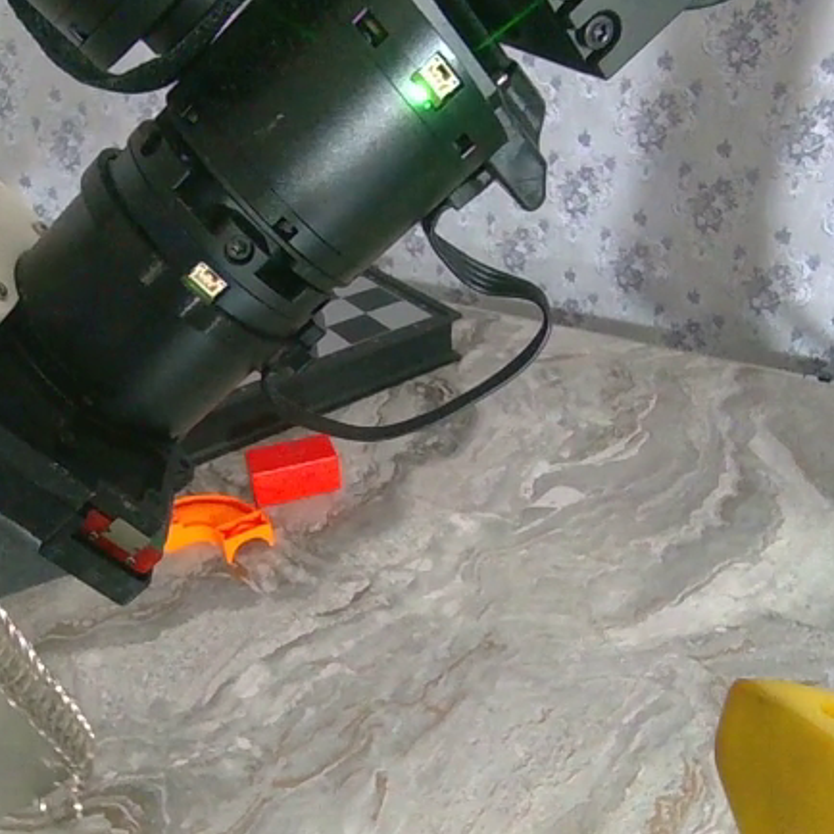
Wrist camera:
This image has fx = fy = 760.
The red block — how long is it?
2.4 inches.

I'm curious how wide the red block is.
1.6 inches.

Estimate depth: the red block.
19.8 inches.

